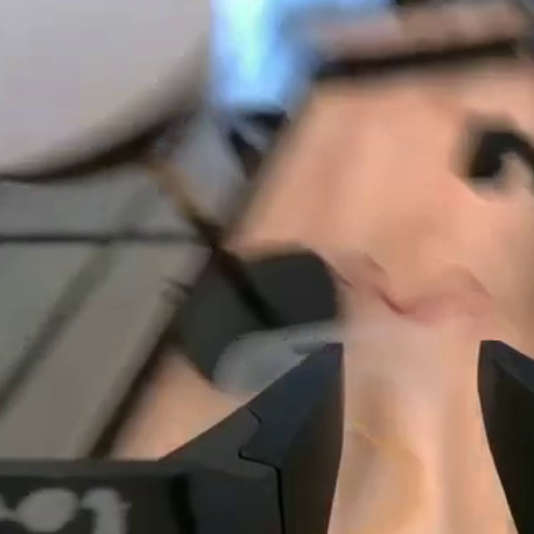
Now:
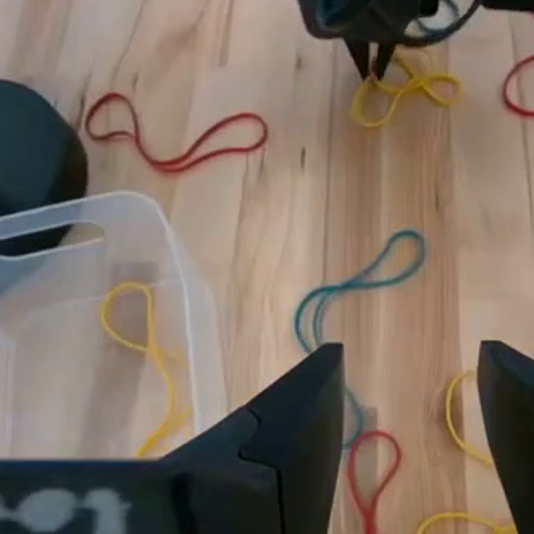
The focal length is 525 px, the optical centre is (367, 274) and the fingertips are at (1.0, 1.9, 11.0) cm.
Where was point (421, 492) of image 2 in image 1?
out of view
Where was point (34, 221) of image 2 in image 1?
[296, 333]
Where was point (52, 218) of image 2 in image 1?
[309, 333]
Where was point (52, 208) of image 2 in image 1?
[310, 326]
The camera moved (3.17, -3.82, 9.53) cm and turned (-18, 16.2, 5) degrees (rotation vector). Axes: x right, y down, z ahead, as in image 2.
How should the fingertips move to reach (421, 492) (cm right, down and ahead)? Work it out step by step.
Match in image 1: out of view, so can't triangulate
Estimated depth: about 25.3 cm
Right of the camera = (x - centre x) * depth / focal length = (421 - 367) * 25.3 / 525 = 2.6 cm
Down from the camera = (y - centre y) * depth / focal length = (492 - 274) * 25.3 / 525 = 10.5 cm
From the fingertips = (right, down, depth) - fingertips = (2.6, 10.5, 25.3) - (1.0, 1.9, 11.0) = (1.6, 8.6, 14.3) cm
Between the fingers? no
